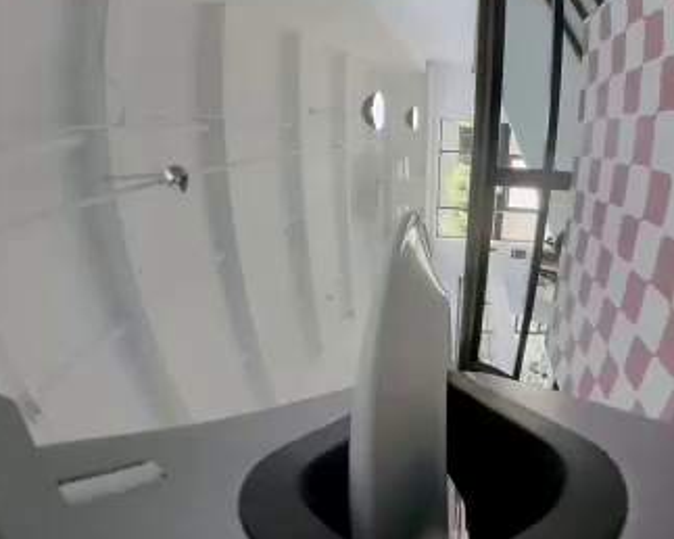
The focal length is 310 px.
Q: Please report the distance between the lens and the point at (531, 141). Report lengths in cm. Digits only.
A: 178.9
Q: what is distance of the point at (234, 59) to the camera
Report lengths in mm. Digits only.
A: 2997
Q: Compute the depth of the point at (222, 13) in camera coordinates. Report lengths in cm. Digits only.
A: 266.2
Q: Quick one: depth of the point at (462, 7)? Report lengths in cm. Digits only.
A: 278.4
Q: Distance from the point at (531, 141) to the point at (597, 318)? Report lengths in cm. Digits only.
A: 181.5
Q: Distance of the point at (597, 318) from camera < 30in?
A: yes
